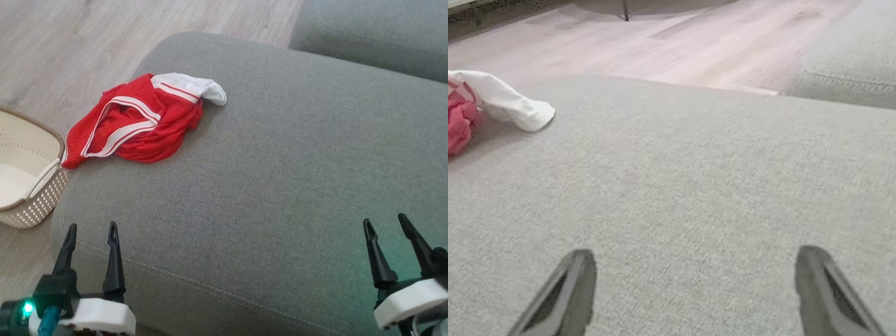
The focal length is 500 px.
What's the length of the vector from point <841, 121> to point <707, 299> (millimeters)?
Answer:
228 millimeters
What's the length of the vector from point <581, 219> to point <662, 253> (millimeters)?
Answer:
64 millimeters
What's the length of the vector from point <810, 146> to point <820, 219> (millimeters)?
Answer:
94 millimeters
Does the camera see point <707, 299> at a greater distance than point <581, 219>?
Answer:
no
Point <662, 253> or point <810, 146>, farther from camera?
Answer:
point <810, 146>
